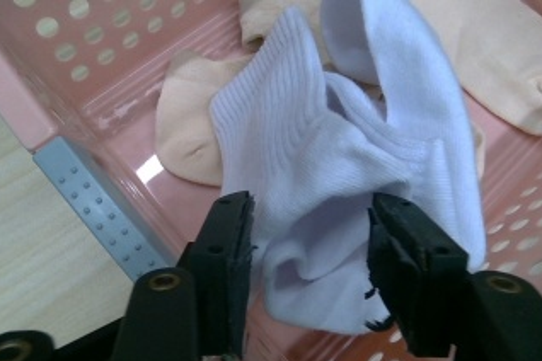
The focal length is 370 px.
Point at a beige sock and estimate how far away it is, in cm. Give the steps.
Position in the image: (188, 148)
Edge pixels: (181, 177), (209, 59)
Size in the image = sqrt((209 - 181)^2 + (177 - 59)^2) = 121 px
Physical size ≈ 6.7 cm
Distance = focal length * physical size / size in the image = 370 * 6.7 / 121 = 20.5 cm
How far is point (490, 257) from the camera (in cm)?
16.7
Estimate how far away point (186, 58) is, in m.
0.200
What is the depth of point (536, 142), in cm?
22.2
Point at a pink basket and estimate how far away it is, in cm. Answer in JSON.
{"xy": [65, 60], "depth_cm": 16.7}
